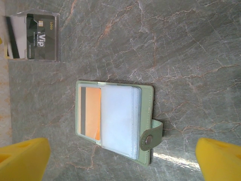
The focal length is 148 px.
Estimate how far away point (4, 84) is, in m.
0.617
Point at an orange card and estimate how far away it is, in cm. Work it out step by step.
Location: (92, 111)
Endpoints: (89, 87), (89, 137)
Span in pixels = 137 - 87 = 50 px
Physical span ≈ 8.6 cm
Depth = focal length × physical span / span in pixels = 148 × 8.6 / 50 = 25.5 cm
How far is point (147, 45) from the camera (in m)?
0.185
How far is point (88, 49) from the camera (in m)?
0.258
